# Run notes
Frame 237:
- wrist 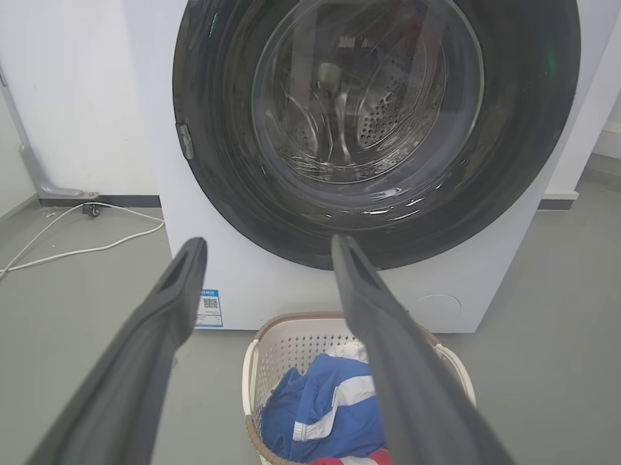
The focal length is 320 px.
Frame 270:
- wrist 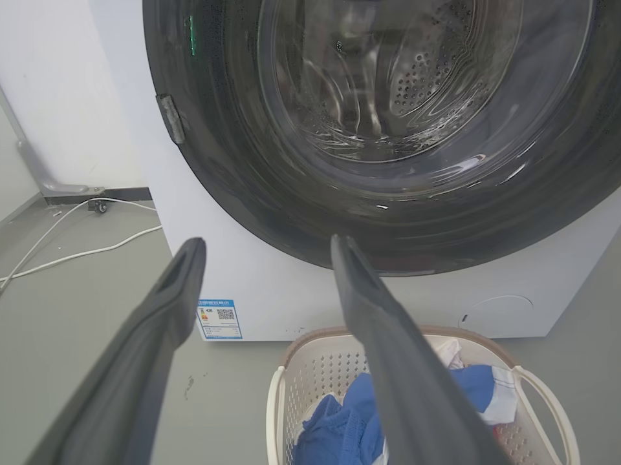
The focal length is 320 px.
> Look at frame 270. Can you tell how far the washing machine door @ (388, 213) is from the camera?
About 38.2 cm.
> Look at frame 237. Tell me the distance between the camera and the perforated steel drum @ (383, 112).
About 47.9 cm.
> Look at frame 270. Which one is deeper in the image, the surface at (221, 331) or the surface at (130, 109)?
The surface at (221, 331).
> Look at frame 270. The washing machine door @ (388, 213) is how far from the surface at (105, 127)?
About 93.2 cm.
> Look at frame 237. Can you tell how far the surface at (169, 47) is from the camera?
About 36.7 cm.
